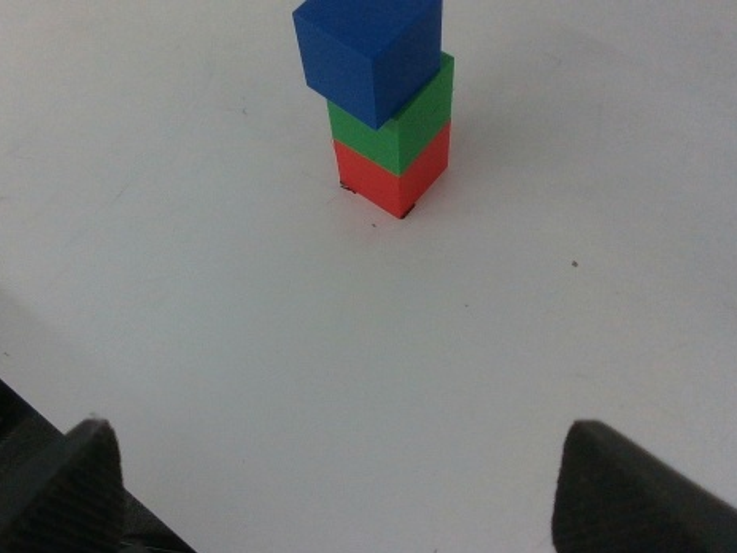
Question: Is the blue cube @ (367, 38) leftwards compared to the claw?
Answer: No.

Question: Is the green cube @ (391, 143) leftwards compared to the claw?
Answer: No.

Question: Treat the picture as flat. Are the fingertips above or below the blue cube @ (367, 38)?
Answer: Below.

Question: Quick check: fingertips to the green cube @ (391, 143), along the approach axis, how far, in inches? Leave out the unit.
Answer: 11.5

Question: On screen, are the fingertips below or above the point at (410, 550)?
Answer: Above.

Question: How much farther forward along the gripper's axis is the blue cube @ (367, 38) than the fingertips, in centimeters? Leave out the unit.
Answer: 24.7

